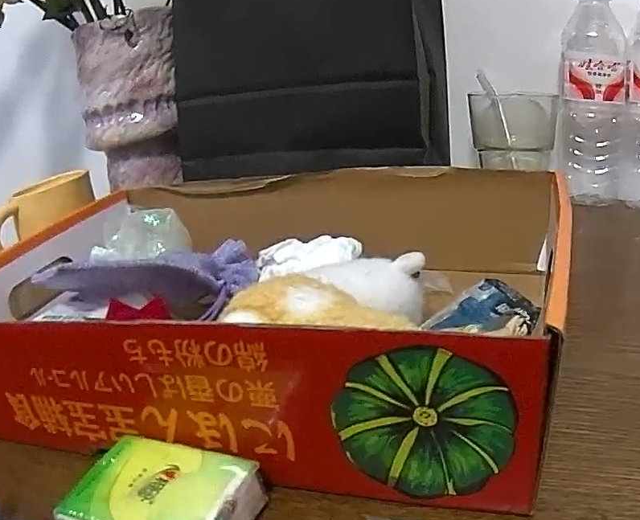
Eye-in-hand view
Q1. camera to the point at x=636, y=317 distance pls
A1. Approximately 12.2 inches.

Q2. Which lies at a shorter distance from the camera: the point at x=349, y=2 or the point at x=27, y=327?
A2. The point at x=27, y=327 is nearer.

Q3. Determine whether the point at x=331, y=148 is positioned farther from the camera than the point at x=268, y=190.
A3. Yes.

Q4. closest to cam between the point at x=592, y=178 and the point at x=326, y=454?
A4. The point at x=326, y=454 is the nearer one.

